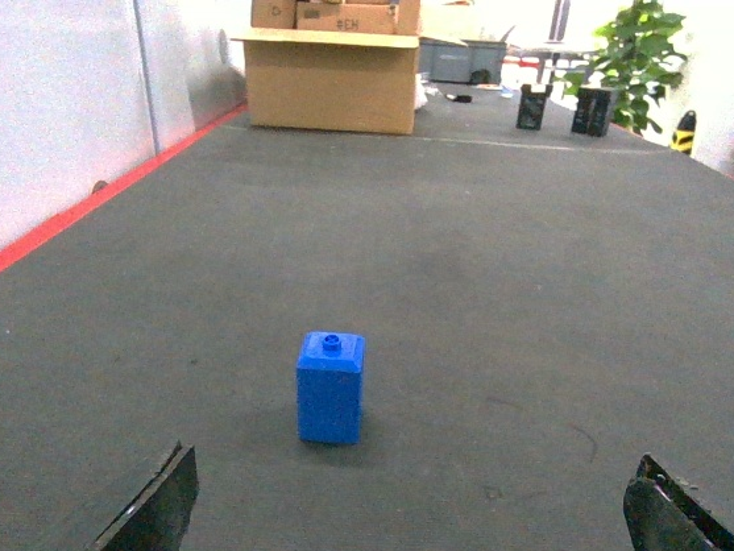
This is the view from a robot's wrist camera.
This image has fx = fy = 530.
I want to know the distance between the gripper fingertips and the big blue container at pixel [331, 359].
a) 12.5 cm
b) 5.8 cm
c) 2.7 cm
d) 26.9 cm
d)
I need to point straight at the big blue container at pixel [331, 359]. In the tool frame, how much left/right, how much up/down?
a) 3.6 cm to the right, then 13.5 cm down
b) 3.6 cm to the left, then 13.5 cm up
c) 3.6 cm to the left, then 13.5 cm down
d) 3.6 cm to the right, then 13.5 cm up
c)
